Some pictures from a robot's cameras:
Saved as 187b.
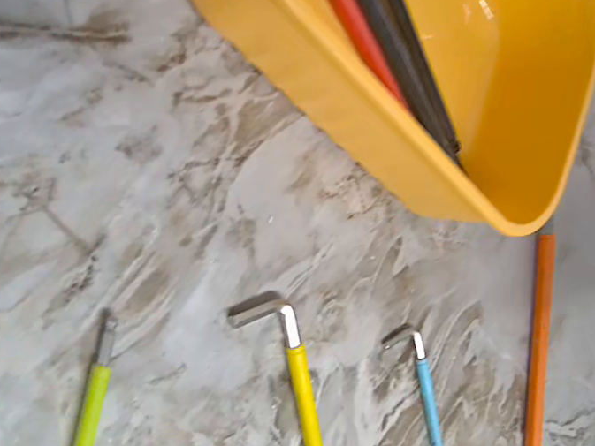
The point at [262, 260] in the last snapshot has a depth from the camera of 28.7 centimeters.
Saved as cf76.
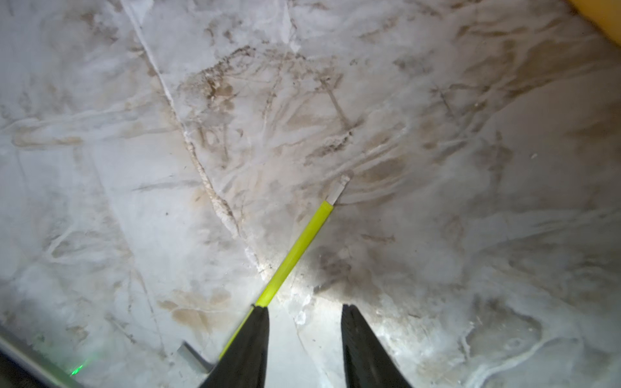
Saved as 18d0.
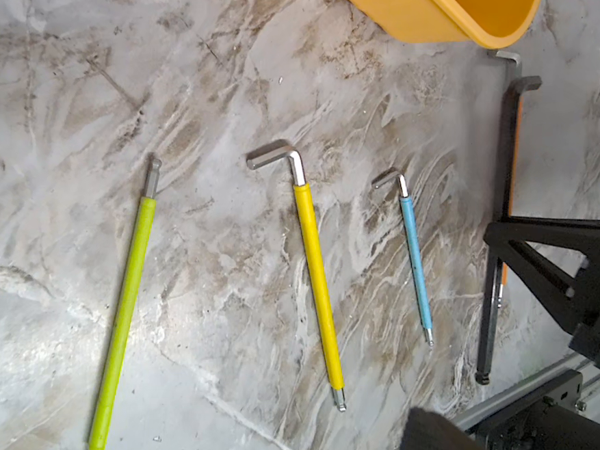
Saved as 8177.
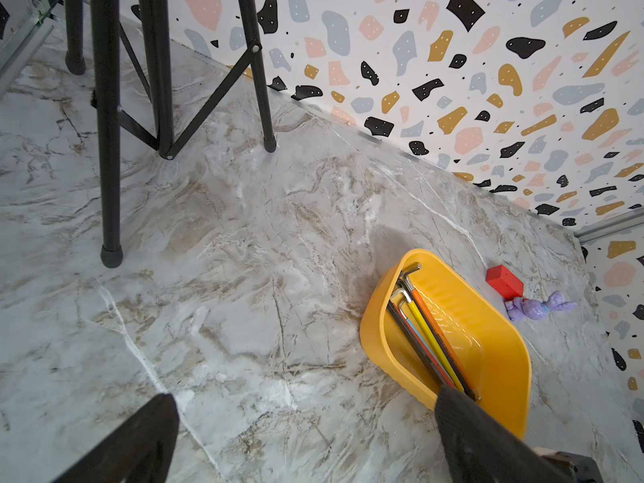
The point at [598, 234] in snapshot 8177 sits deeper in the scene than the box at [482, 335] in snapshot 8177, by 29.0 centimeters.
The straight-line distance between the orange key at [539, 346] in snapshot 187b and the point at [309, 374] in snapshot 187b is 22.5 centimeters.
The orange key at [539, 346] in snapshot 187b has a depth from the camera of 44.4 centimeters.
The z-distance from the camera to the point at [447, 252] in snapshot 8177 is 49.5 centimeters.
